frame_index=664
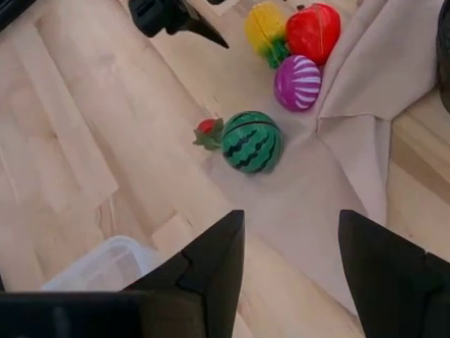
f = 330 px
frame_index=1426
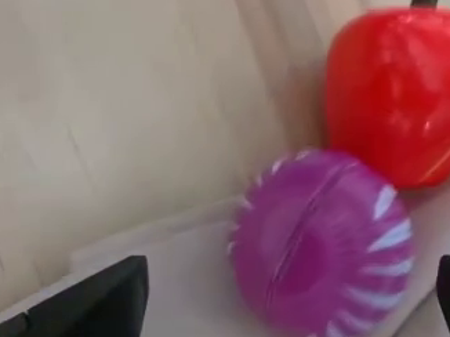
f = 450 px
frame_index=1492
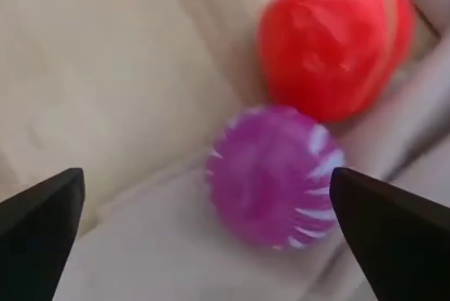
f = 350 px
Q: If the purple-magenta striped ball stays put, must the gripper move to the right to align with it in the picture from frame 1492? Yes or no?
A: yes
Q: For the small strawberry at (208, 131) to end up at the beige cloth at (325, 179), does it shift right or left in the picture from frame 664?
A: right
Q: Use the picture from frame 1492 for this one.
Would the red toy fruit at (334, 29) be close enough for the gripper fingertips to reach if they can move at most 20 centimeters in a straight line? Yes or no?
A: yes
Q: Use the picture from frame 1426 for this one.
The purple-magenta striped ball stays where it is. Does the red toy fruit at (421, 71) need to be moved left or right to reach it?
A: left
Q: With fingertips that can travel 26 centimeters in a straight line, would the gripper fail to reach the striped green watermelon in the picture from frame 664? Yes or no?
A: no
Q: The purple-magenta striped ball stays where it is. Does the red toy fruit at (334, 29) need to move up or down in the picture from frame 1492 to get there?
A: down
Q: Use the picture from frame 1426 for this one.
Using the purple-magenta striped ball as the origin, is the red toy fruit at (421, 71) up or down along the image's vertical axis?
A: up
